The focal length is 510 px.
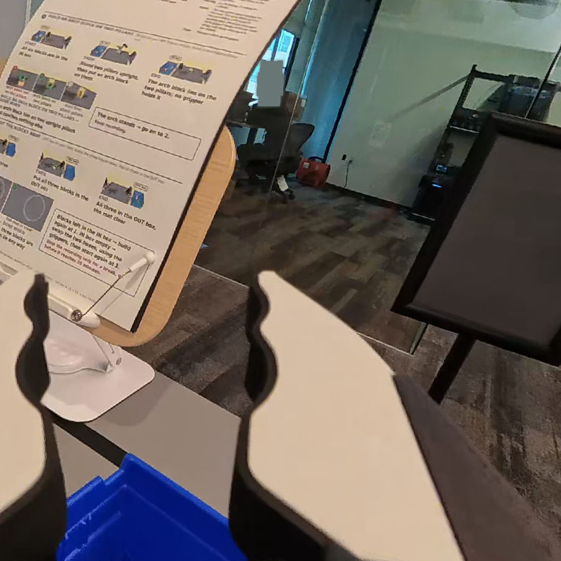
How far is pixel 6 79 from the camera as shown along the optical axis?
0.52 meters

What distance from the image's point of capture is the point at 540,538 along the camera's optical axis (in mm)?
75

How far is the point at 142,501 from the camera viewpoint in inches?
14.16

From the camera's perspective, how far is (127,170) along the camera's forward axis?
477 millimetres

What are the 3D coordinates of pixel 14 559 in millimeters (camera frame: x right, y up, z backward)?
(-36, -39, -61)

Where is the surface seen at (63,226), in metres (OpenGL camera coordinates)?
(-0.224, 0.055, -0.484)

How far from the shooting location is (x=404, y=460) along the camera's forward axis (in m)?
0.08

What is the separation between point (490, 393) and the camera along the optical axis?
9.096ft

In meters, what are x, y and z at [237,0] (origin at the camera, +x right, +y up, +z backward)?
(-0.050, 0.274, -0.516)

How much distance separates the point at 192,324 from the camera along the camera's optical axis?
2.43 m

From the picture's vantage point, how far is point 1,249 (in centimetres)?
49.3

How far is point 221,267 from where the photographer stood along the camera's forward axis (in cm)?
332.2
